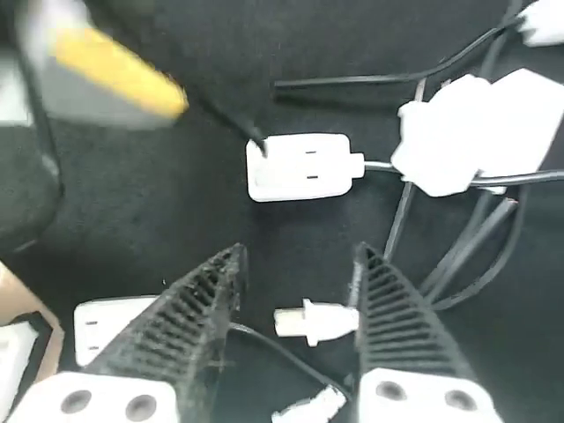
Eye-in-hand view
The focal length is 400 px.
(1) hey which is further back, pixel 72,404 or the loose plug at 313,322
Solution: loose plug at 313,322
(2) Camera distance of pixel 236,366 (cm)? No need to be exact. Leave out the unit.
Solution: 21
(3) Camera-to-pixel 149,130 range (cm)? No need to be exact. Leave out the unit.
Solution: 21
(4) Compute the depth of pixel 478,165 in camera coordinates. (Unit: cm) No need to be exact. Leave out the unit.
Solution: 19
(5) The loose plug at 313,322 is how far from pixel 149,130 (cm)? No need to be exact. Leave out the unit.
Solution: 13
(6) What's the distance to pixel 341,67 from the camera position (cm)? No need to be exact. Leave out the unit.
Solution: 21
